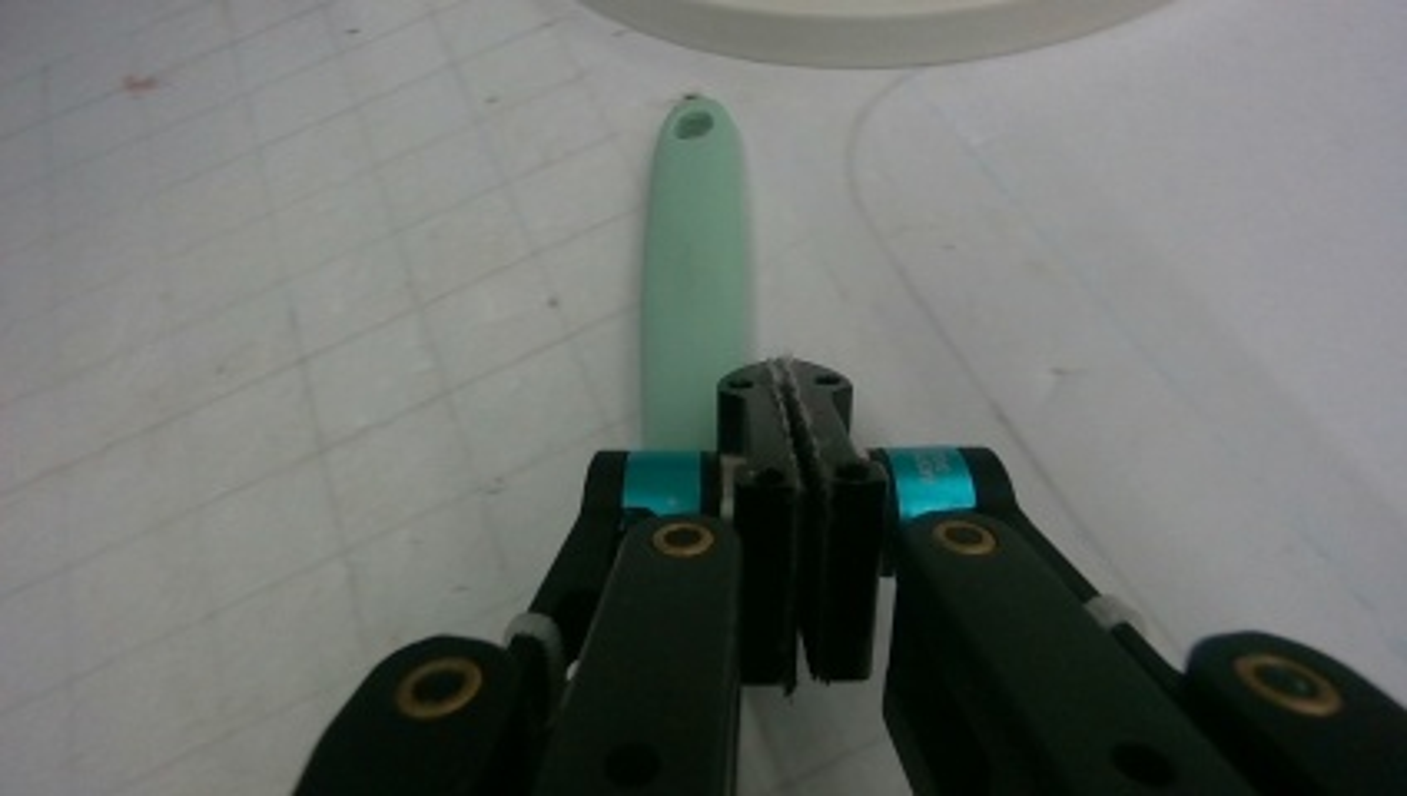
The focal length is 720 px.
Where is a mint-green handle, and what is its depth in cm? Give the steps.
Location: (695, 316)
Opposite edges: (645, 273), (748, 273)
Size in pixels = 748 - 645 = 103 px
True size ≈ 1.8 cm
Distance = focal length × true size / size in pixels = 720 × 1.8 / 103 = 12.6 cm
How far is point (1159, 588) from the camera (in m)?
0.097
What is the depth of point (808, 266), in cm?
12.5
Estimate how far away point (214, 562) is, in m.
0.118
